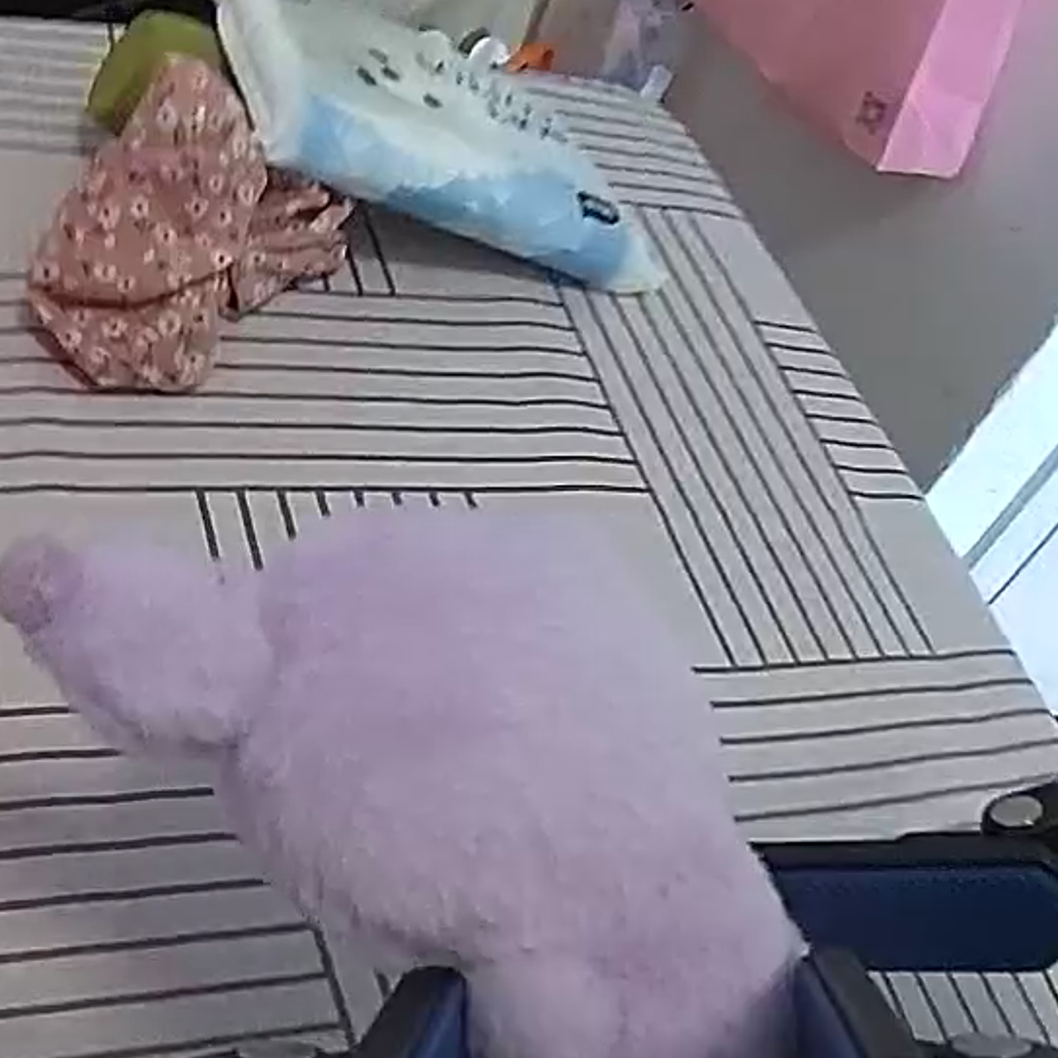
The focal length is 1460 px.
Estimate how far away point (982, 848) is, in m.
0.182
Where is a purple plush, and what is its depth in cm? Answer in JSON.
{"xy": [456, 729], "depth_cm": 15.3}
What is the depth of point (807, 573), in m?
0.403
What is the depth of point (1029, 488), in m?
1.095
